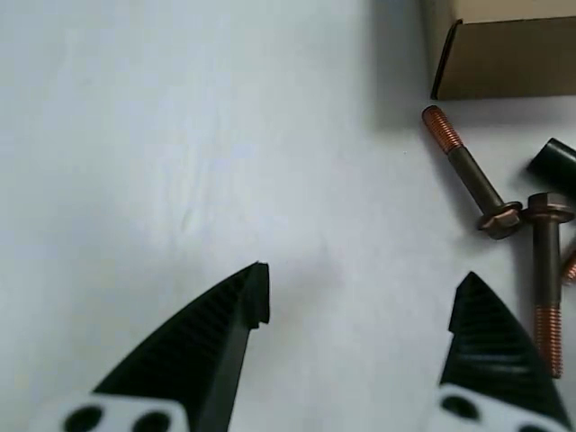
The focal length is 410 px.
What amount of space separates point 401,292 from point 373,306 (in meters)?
0.015

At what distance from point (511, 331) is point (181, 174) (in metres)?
0.178

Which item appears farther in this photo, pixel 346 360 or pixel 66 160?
pixel 66 160

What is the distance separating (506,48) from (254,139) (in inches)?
5.13

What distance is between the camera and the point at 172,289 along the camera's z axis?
0.199m

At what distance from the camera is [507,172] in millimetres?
199

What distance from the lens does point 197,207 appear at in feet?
0.708

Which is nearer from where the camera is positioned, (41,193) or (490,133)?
(490,133)

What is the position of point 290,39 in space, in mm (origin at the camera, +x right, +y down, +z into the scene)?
(1, -111, 256)

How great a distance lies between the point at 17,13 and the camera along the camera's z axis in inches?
12.19

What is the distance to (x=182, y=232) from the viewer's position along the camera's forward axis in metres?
0.211

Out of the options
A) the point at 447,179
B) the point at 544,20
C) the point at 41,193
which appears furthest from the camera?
the point at 41,193

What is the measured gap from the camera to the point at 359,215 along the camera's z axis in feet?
0.659

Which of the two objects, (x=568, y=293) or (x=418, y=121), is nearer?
(x=568, y=293)

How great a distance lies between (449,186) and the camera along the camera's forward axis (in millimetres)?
200

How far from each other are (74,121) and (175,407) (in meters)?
0.233

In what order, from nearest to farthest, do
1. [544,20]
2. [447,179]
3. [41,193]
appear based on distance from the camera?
1. [544,20]
2. [447,179]
3. [41,193]

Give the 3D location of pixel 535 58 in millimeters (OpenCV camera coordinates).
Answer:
(115, -73, 190)

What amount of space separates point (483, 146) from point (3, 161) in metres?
0.276

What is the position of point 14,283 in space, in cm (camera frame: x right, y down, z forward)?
(-14.3, 3.5, 21.3)

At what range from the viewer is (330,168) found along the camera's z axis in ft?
0.702

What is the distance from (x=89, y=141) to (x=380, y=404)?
0.700ft

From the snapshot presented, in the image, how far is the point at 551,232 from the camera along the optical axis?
171 mm
